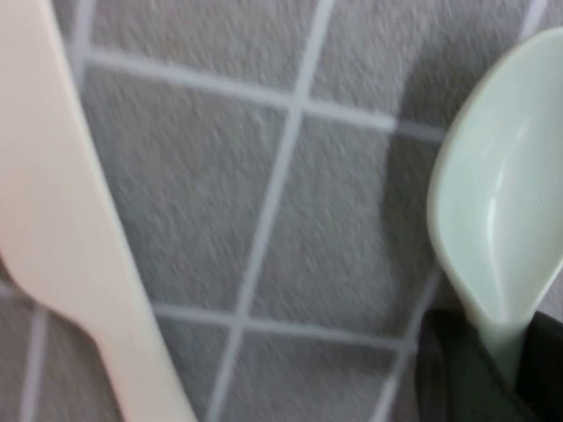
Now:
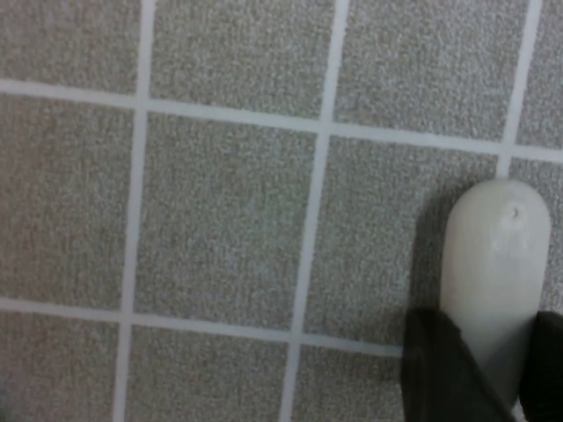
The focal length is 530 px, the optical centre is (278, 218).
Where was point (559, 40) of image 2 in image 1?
out of view
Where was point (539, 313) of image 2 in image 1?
on the gripper
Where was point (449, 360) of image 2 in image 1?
on the gripper
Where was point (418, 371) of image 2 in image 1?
on the gripper
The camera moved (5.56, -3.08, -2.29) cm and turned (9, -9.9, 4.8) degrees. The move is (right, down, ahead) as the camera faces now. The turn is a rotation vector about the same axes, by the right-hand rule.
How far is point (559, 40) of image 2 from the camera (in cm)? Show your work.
In image 1: out of view, so can't triangulate
Estimated depth ≈ 11.5 cm
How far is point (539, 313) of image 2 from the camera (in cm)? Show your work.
In image 1: it moves with the camera, so can't triangulate
Estimated depth ≈ 11.0 cm
